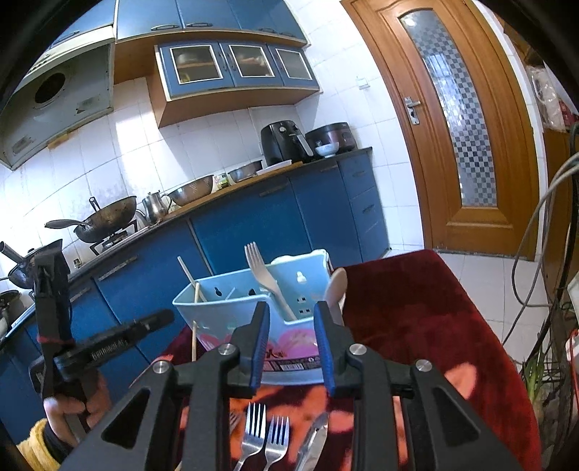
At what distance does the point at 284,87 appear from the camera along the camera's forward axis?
1.120m

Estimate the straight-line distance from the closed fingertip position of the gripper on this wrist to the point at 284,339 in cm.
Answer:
10.1

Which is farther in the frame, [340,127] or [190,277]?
[340,127]

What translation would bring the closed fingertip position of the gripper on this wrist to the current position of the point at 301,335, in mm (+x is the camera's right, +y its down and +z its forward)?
(10, 46, 79)

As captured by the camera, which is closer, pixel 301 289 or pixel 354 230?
pixel 301 289

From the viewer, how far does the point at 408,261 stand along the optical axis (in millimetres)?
408

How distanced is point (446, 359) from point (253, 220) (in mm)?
767

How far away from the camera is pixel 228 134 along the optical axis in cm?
123.8

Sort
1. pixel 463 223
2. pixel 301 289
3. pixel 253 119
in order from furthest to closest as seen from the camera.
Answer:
pixel 253 119
pixel 463 223
pixel 301 289

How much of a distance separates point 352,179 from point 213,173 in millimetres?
825

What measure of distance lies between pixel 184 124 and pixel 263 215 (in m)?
0.822

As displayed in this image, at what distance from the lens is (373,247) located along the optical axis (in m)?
1.439

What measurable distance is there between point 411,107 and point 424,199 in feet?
1.964

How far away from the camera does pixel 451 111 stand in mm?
823

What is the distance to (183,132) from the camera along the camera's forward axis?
3.470 feet

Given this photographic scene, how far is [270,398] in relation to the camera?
229 millimetres

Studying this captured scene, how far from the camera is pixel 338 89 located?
1.237 meters

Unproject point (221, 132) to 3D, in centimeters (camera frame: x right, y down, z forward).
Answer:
(-43.5, -75.4, 120.8)

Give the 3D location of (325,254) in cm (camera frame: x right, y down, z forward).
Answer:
(3.6, 0.3, 22.7)

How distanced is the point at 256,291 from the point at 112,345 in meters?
0.183

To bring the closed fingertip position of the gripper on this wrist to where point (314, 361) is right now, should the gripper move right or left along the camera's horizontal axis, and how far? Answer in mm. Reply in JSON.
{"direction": "right", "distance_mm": 25}

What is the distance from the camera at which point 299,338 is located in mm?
211

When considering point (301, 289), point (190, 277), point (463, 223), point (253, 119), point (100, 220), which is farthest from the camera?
point (253, 119)

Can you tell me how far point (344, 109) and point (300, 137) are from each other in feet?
1.751

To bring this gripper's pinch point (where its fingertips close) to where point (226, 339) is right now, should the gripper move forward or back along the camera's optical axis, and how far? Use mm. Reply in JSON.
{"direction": "forward", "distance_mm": 107}

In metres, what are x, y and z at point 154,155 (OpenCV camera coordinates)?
(-0.744, -0.529, 0.970)

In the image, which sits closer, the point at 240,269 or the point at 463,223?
the point at 240,269
